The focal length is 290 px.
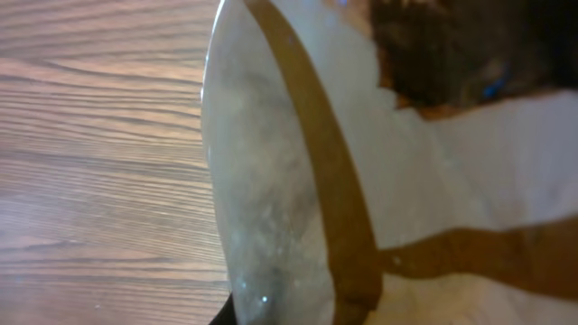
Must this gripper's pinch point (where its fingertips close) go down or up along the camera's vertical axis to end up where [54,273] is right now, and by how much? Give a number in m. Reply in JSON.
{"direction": "down", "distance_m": 0.080}

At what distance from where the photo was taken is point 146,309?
0.952 feet

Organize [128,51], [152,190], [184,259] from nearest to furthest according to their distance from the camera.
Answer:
[128,51], [152,190], [184,259]

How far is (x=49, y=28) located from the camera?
0.195m

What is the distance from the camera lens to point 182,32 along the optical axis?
0.587 ft

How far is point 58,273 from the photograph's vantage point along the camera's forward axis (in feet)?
0.972

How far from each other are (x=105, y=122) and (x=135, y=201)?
0.221 ft

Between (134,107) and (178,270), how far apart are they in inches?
5.74

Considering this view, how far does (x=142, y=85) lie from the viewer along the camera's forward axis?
19.8cm

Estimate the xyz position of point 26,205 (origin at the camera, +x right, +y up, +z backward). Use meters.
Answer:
(-0.238, -0.041, -0.266)

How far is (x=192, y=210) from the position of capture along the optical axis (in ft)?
0.756

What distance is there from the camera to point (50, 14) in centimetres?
19.1

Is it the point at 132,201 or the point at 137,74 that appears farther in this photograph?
the point at 132,201

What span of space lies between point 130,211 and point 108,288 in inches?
4.19

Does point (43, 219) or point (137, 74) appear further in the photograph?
point (43, 219)

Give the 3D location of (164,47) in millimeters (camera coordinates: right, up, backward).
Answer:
(-77, 72, -184)

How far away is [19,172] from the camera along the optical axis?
0.252m

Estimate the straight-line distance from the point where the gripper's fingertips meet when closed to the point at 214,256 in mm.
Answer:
168

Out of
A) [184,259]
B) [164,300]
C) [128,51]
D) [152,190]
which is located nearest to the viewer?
[128,51]

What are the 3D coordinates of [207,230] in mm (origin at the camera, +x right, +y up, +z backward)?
(-64, -56, -235)

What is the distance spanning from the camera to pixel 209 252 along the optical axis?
244 mm

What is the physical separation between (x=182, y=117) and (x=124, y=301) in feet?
0.708

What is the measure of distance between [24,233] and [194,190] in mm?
199

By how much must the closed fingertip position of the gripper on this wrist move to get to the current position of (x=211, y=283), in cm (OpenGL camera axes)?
(-6.6, -7.3, -16.3)

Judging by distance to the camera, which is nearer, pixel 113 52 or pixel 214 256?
pixel 113 52
